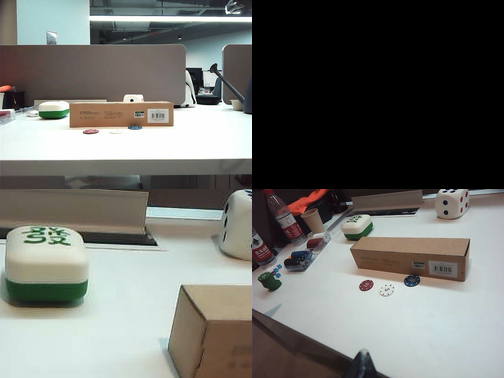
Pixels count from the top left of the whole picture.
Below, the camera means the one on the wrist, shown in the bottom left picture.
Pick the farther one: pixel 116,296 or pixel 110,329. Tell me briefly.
That would be pixel 116,296.
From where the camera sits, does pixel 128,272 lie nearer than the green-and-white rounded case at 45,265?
No.
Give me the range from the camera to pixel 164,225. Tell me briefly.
Maybe 73.8 cm.
